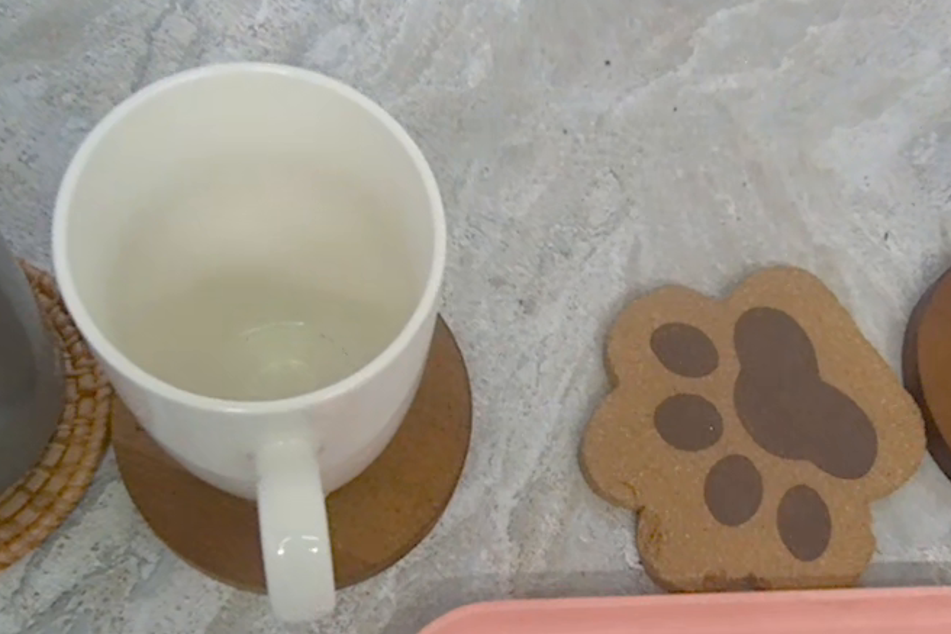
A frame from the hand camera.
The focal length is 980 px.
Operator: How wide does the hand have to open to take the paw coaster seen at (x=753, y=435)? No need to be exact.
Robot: 12 centimetres wide.
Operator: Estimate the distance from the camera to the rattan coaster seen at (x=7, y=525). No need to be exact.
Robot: 28 centimetres, roughly.
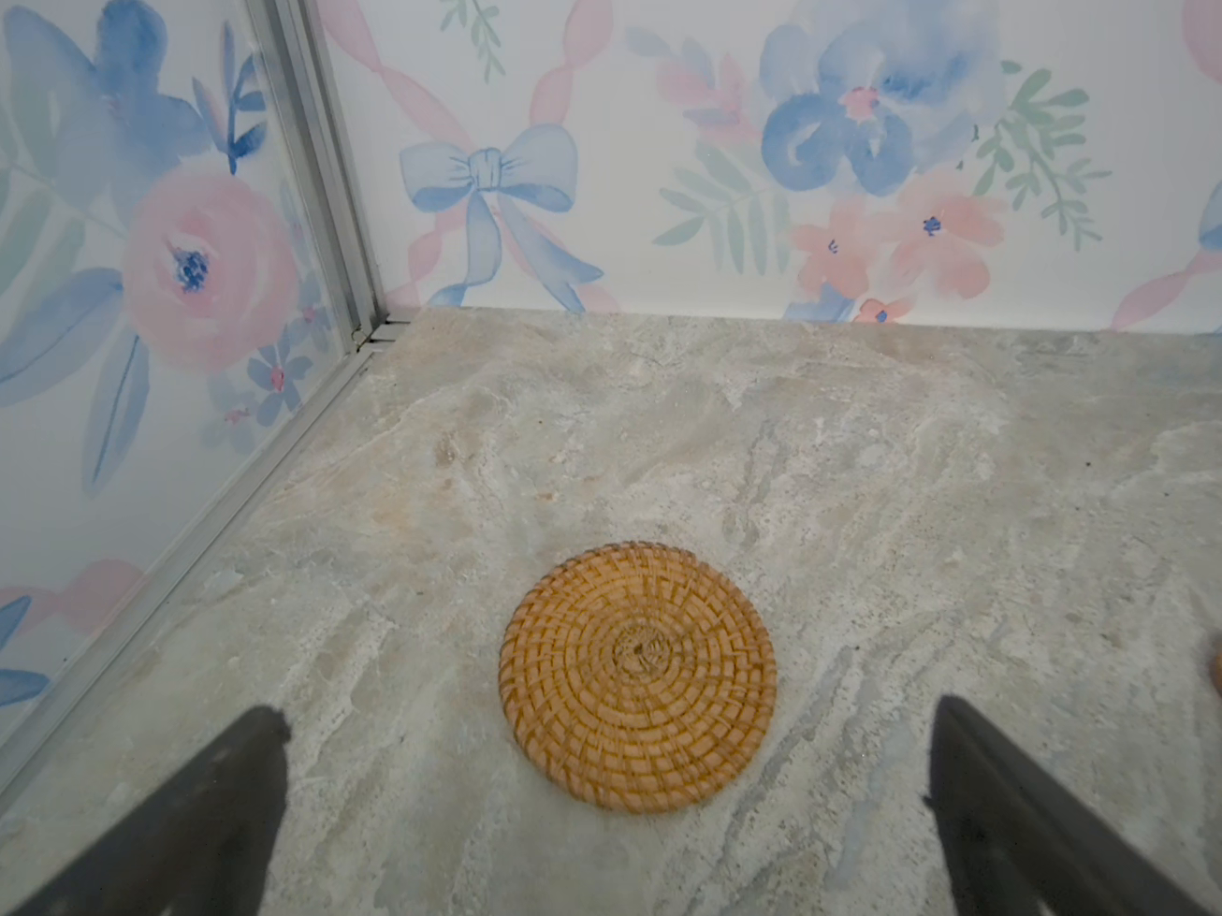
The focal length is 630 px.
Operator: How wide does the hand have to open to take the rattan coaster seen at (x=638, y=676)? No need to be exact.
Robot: 10 centimetres wide.
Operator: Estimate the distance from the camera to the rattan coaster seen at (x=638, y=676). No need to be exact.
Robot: 24 centimetres, roughly.
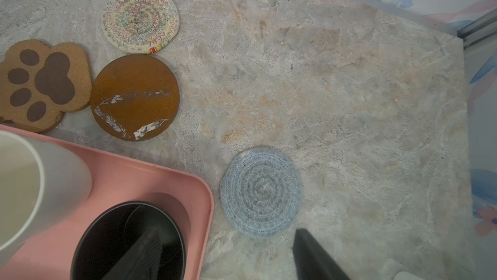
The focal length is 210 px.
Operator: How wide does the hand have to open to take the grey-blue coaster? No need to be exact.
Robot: 11 centimetres wide.
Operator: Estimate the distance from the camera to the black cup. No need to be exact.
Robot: 24 centimetres, roughly.
